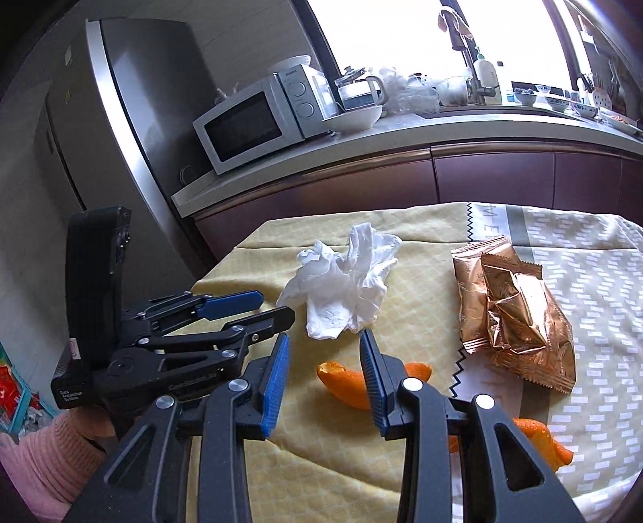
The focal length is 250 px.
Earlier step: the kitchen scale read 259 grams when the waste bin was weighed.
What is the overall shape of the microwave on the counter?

A rectangular box

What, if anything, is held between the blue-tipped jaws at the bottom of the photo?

Nothing, they are empty

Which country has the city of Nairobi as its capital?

Nairobi is the capital of Kenya.

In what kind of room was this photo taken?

Kitchen

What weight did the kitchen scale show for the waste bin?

The scale showed 259 grams.

Between the point at [163, 391] and the tissue near [342, 290], which is nearer the lens?

point at [163, 391]

Estimate the distance that separates the tissue near [342, 290] and the point at [316, 294]. (Unit: metres)

0.021

